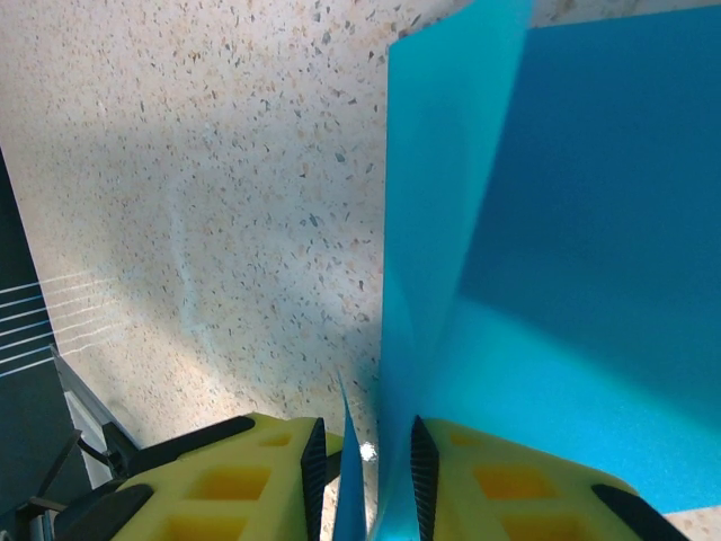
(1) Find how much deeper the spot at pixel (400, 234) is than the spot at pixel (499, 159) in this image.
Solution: 3.0 cm
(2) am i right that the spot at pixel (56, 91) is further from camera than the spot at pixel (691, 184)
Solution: yes
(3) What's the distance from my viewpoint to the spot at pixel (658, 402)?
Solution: 9.4 cm
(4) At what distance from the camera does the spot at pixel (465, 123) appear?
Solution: 10.5 cm
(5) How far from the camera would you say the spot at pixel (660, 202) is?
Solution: 8.5 cm
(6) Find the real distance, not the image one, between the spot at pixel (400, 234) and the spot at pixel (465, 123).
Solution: 3.8 cm
